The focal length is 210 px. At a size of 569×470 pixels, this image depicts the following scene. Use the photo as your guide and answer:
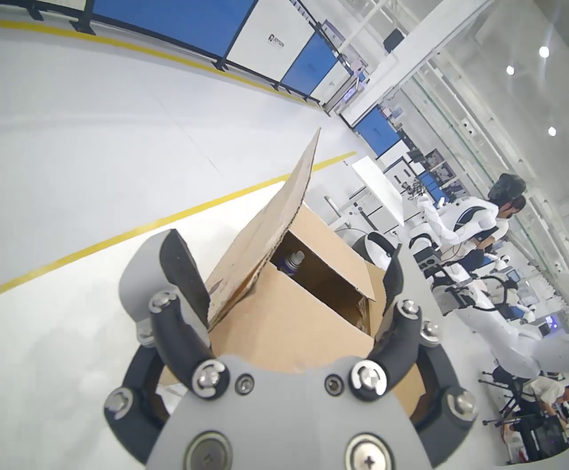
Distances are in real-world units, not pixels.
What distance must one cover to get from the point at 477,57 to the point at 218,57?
586.0cm

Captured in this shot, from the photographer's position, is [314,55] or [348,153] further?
[348,153]

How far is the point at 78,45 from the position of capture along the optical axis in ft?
4.167

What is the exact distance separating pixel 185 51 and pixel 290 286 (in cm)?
309.7

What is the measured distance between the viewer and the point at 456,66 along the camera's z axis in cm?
460.8

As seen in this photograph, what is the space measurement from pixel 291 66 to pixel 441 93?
405.6cm

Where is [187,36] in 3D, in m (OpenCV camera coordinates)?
(-1.038, -1.998, 2.001)

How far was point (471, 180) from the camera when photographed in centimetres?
518.4

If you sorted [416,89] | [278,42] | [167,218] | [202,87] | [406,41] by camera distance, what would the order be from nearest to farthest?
[167,218]
[202,87]
[278,42]
[406,41]
[416,89]

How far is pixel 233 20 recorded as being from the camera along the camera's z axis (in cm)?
214.8

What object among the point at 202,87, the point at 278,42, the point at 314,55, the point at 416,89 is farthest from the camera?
the point at 416,89

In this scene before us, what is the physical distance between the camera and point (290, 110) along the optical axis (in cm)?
354.5

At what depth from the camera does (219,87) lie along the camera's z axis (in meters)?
2.309

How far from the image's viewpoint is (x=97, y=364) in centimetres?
22.6

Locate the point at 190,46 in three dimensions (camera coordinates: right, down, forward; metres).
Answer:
(-1.058, -1.988, 2.123)

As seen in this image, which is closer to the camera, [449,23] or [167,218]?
[167,218]

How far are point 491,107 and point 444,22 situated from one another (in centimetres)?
216.2

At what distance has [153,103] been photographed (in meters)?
1.474

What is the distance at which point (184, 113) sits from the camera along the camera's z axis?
65.06 inches

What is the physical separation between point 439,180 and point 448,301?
601.4cm

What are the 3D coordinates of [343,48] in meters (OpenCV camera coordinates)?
(1.192, -4.195, 4.580)

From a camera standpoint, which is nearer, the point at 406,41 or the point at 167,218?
the point at 167,218
